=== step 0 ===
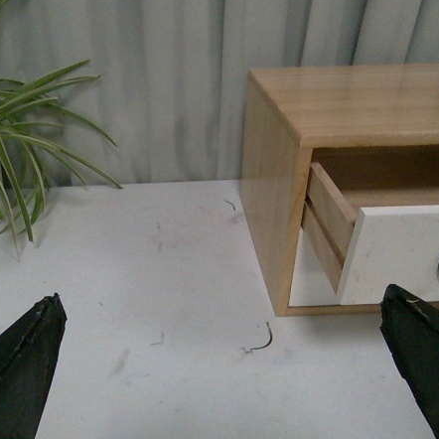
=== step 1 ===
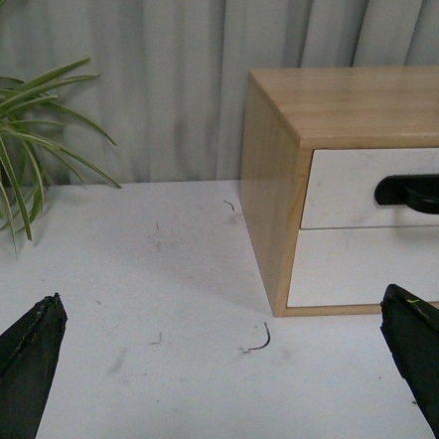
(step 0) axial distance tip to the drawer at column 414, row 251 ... 13.1 cm.
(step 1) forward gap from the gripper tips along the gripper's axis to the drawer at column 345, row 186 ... 22.4 cm.
